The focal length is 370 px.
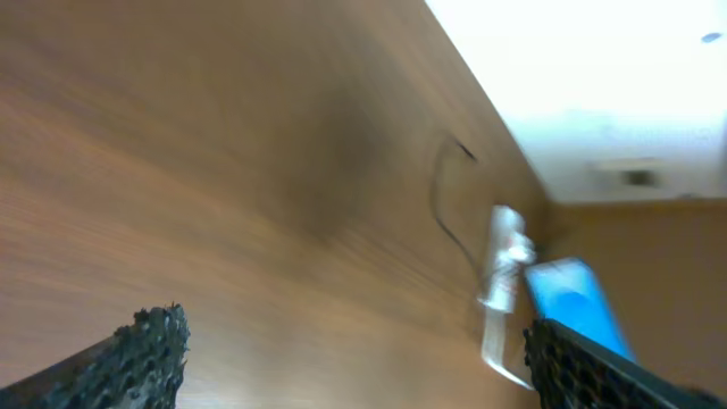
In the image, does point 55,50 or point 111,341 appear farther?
point 55,50

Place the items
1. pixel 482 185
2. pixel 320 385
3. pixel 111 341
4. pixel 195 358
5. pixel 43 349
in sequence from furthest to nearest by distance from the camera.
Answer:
pixel 482 185
pixel 320 385
pixel 195 358
pixel 43 349
pixel 111 341

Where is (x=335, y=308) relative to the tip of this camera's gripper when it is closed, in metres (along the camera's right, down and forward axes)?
(-0.032, 0.084, 0.325)

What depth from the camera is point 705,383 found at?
2.504 ft

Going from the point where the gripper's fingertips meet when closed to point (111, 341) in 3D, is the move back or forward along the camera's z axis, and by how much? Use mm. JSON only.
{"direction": "back", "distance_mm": 22}

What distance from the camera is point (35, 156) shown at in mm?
234

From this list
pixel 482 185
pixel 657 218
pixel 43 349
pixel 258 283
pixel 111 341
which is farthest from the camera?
pixel 657 218

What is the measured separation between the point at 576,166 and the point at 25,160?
1.005m

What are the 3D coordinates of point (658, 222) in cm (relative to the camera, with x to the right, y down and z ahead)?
(76.6, 4.4, 95.1)

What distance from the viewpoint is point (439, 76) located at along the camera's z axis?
60.3 centimetres

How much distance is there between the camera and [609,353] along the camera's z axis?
0.074 metres

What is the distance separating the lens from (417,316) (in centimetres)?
53.7

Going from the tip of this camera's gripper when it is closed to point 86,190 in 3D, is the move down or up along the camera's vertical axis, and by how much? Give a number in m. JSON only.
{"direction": "up", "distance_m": 0.044}

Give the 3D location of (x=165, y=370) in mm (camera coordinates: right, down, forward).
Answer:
(-49, 40, 89)

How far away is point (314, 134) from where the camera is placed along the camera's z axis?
0.404m

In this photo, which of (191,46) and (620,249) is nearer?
(191,46)

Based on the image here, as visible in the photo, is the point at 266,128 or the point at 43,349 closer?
the point at 43,349

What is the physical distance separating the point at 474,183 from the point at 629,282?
586 millimetres

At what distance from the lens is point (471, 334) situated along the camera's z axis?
2.156ft

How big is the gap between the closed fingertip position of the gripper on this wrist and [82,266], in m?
0.246

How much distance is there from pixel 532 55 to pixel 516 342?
590mm

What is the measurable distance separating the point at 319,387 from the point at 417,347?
0.610 feet

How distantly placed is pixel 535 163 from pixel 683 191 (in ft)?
1.160

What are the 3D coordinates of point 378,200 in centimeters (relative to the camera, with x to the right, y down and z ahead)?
(1.9, -0.6, 48.0)

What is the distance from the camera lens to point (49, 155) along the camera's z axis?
0.238 m

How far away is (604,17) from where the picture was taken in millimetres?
528

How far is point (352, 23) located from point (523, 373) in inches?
31.94
